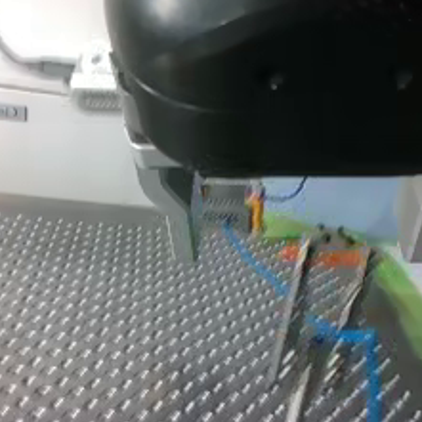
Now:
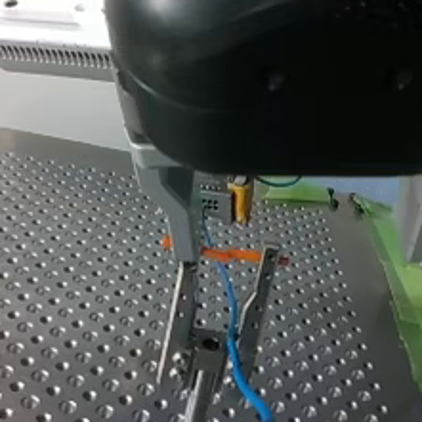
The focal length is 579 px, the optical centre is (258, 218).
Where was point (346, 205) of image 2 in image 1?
[337, 237]
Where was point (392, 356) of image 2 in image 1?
[413, 366]
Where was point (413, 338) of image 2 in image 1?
out of view
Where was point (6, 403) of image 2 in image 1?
out of view
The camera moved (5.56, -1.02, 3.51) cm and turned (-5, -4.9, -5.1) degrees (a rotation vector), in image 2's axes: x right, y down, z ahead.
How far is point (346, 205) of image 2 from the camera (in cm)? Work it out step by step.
In image 1: (337, 237)
Lens distortion: small
Without the rotation = (337, 237) rotated by (5, 4.9, 5.1) degrees = (388, 196)
Shift in x = 388 − 346 = 42 px
Pixels from centre = 388 − 258 = 130 px
Depth = (focal length × move right − pixels from centre × move ahead) ÷ shift = (579 × 5.56 − 130 × 3.51) ÷ 42 = (3219.24 − 456.3) ÷ 42 = 2762.94 ÷ 42 = 65.8 cm
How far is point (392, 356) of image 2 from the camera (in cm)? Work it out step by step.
In image 1: (413, 366)
Lens distortion: small
Without the rotation = (413, 366) rotated by (5, 4.9, 5.1) degrees = (452, 332)
Shift in x = 452 − 392 = 60 px
Pixels from centre = 452 − 258 = 194 px
Depth = (focal length × move right − pixels from centre × move ahead) ÷ shift = (579 × 5.56 − 194 × 3.51) ÷ 60 = (3219.24 − 680.94) ÷ 60 = 2538.3 ÷ 60 = 42.3 cm
